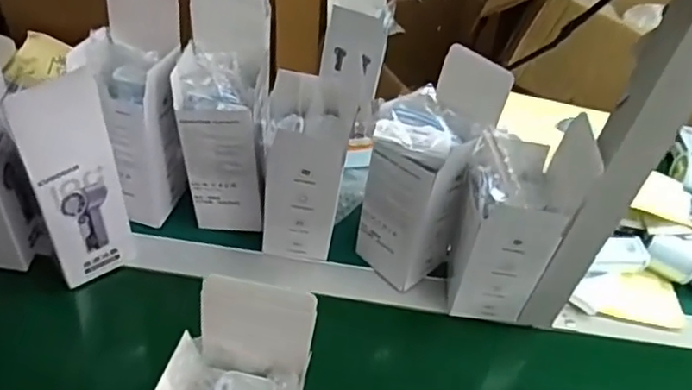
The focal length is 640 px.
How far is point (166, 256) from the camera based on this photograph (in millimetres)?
671

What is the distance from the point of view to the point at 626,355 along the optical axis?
1.091 m

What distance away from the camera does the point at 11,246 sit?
0.607 meters

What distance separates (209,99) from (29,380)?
377mm

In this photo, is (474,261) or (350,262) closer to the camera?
(474,261)

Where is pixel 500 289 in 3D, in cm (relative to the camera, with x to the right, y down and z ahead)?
(14.9, 9.1, 61.4)

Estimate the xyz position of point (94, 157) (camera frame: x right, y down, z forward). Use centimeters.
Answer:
(-21.3, -3.2, 53.8)

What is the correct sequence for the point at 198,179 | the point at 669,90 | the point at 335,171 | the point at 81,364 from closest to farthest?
the point at 669,90
the point at 335,171
the point at 198,179
the point at 81,364

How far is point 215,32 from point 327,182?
0.182 m

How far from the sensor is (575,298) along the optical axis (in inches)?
26.61

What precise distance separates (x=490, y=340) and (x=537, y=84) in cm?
64.1

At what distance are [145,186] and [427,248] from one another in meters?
0.295

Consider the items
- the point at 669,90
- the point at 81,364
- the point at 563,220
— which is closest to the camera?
the point at 669,90

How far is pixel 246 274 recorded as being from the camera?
27.07 inches

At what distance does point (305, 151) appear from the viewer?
1.853 feet

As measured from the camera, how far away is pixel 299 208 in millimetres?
628

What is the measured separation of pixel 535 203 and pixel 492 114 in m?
0.087

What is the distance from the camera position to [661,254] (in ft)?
2.349

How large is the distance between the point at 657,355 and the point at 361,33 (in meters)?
0.750

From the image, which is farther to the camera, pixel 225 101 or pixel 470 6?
pixel 470 6

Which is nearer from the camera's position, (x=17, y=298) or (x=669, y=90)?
(x=669, y=90)

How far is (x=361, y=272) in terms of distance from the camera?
2.273 ft

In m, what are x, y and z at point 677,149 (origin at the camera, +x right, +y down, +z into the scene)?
(0.452, -0.062, 0.867)
